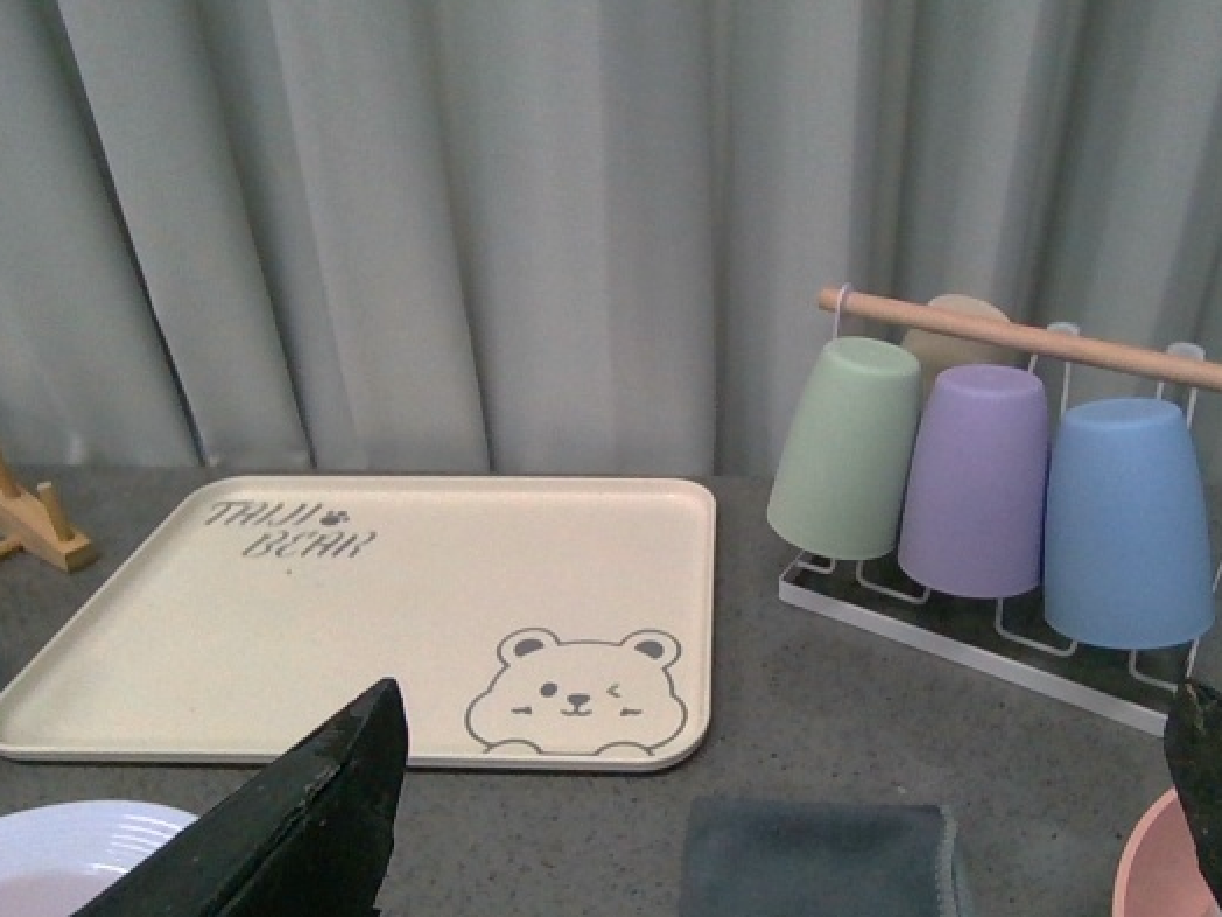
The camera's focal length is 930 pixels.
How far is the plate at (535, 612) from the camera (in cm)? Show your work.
True span ≈ 38.4 cm
Edge pixels: (74, 619), (711, 626)
Span in pixels = √((711 − 74)² + (626 − 619)²) = 637 px
Distance from the camera = focal length × true span / span in pixels = 930 × 38.4 / 637 = 56.1 cm
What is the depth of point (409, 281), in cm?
63.0
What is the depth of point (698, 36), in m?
0.57
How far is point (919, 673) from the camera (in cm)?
51.6
